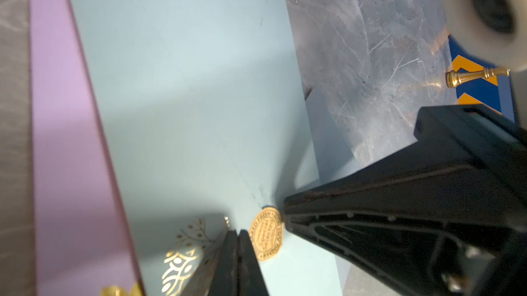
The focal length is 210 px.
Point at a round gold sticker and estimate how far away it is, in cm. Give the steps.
Location: (265, 229)
Edge pixels: (260, 211), (274, 255)
Size in the image = sqrt((274 - 260)**2 + (255 - 211)**2) = 46 px
True size ~ 2.5 cm
Depth = focal length * true size / size in the image = 210 * 2.5 / 46 = 11.4 cm
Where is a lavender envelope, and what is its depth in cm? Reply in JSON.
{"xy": [86, 271], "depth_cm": 6.7}
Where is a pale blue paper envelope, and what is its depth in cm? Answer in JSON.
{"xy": [189, 49], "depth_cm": 9.0}
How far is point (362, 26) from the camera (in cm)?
19.7
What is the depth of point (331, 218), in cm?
10.7
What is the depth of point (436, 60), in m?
0.353
